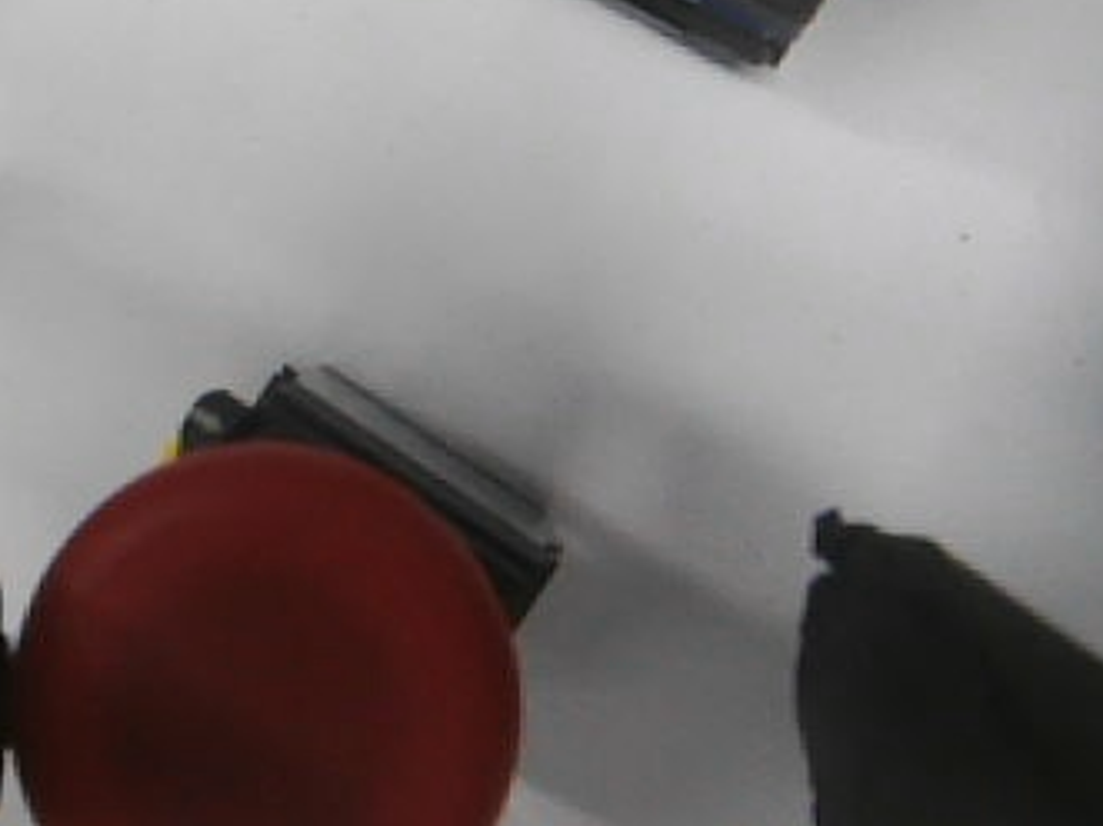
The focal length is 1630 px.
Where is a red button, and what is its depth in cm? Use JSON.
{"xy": [264, 657], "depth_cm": 12.1}
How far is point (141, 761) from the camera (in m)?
0.12
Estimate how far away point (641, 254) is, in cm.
19.2
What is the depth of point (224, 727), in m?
0.12
